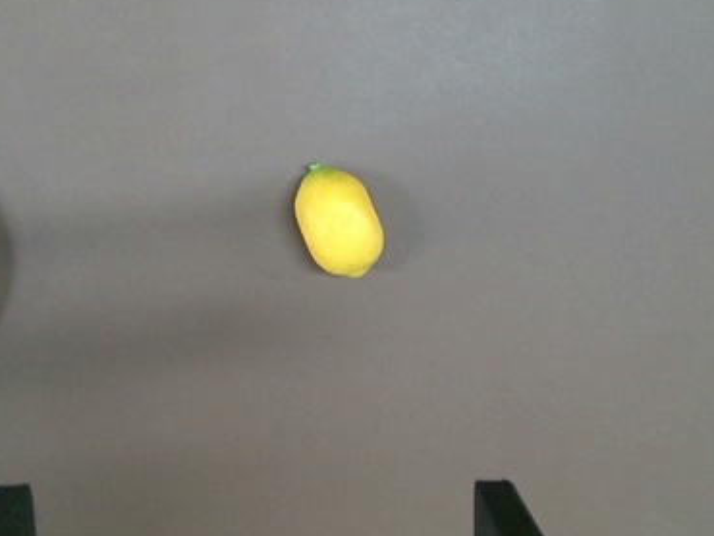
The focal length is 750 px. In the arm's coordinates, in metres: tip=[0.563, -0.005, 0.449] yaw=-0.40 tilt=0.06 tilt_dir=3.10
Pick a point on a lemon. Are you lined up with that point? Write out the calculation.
Lemon: pixel (336, 218)
Spot straight below the gripper: (316, 227)
Error right in the picture ≈ 0.014 m
Error up in the picture ≈ 0.007 m
Picture right, in the arm's axes = (cos(yaw), sin(yaw)) = (cos(-0.40), sin(-0.40)) = (0.921, -0.389)
Picture up, in the arm's axes = (-sin(yaw), cos(yaw)) = (0.389, 0.921)
Move = error right × picture right + error up × picture up = 0.014 × (0.921, -0.389) + 0.007 × (0.389, 0.921) = (0.016, 0.001) m
New position = tip + move = (0.563, -0.005) + (0.016, 0.001) = (0.579, -0.004) m
Length of the move = √(0.016² + 0.001²) = 0.016 m
Lined up (within 0.02 m)? 0.016 < 0.02, so yes
